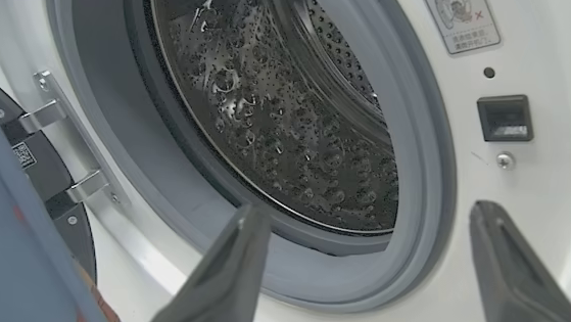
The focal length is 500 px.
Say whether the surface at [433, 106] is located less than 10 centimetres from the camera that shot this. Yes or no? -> no
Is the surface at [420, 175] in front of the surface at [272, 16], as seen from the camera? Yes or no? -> yes
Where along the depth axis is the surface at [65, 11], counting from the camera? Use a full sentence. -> The estimated depth of the surface at [65, 11] from the camera is 38.6 centimetres.
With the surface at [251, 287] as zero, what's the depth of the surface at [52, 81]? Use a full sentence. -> Along the optical axis, the surface at [52, 81] is offset behind the surface at [251, 287] by 36.5 centimetres.
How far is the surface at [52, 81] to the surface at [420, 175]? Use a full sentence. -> Measured point to point, the surface at [52, 81] and the surface at [420, 175] are 34.1 centimetres apart.
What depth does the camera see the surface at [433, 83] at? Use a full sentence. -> The estimated depth of the surface at [433, 83] from the camera is 22.5 centimetres.
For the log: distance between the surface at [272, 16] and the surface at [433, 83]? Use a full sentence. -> Measured in 3D, the distance from the surface at [272, 16] to the surface at [433, 83] is 49.5 centimetres.
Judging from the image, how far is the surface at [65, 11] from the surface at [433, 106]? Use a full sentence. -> Between the surface at [65, 11] and the surface at [433, 106], the distance is 28.7 centimetres.
